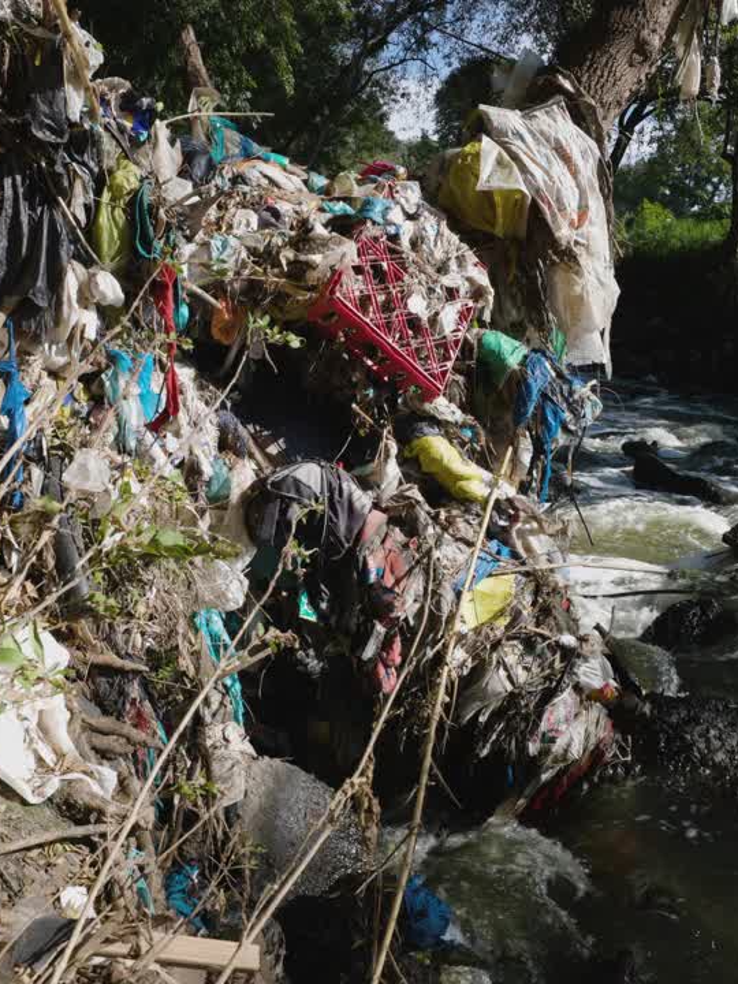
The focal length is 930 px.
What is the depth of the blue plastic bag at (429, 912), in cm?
347.7
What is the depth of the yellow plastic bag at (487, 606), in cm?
422.3
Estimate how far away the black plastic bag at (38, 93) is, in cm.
325.4
